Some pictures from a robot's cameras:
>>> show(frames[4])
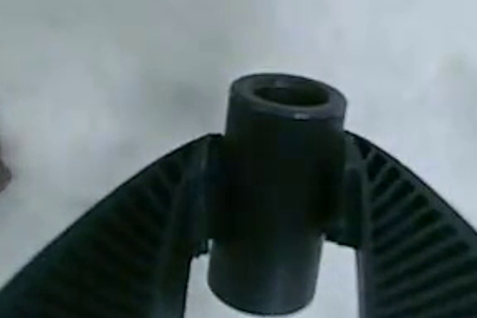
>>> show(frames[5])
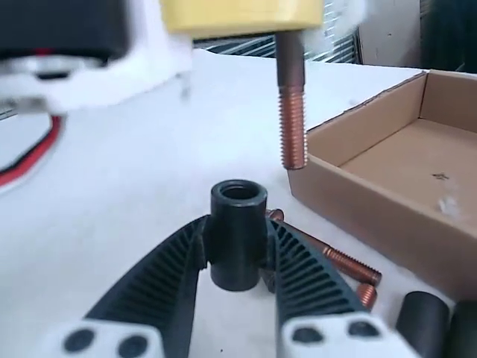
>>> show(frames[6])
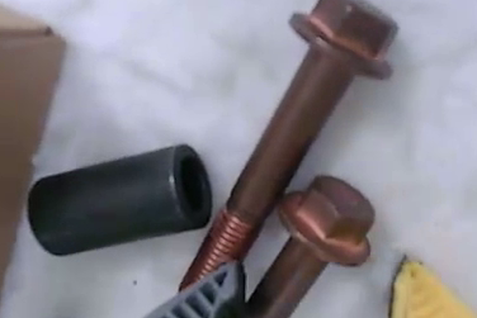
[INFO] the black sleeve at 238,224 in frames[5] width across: 0.8 inches
